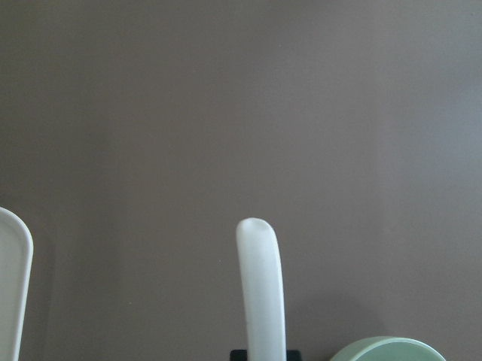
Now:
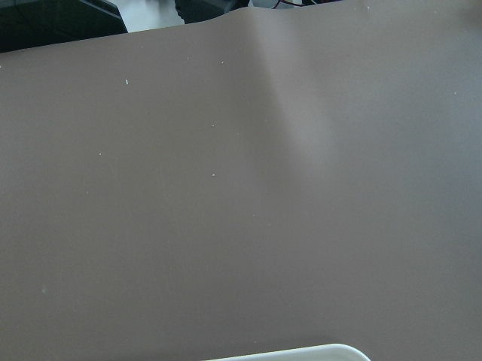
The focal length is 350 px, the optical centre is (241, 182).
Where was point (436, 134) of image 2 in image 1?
[209, 23]
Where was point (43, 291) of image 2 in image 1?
out of view
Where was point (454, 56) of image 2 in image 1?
out of view
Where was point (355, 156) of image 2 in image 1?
[106, 16]
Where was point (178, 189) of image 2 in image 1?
out of view
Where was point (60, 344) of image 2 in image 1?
out of view
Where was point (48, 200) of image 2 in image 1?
out of view
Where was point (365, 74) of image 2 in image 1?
out of view
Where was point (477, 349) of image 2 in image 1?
[156, 240]
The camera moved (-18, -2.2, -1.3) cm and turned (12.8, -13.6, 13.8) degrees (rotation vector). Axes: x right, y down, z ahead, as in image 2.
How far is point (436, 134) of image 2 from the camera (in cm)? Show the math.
Same point in image 1: (209, 23)
Lens distortion: small
Corrected for the turn = (209, 23) rotated by (-12.8, 13.6, -13.8) degrees = (266, 111)
Shift in x = 266 − 436 = -170 px
Pixels from centre = 266 − 241 = 25 px
Depth = (focal length × move right − pixels from centre × move ahead) / shift = (350 × (-18) − 25 × (-1.3)) / (-170) = (-6300 − (-32.5)) / (-170) = -6267.5 / (-170) = 36.9 cm
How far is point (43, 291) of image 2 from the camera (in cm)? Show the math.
Same point in image 1: out of view, so can't triangulate
Estimated depth ≈ 32.1 cm
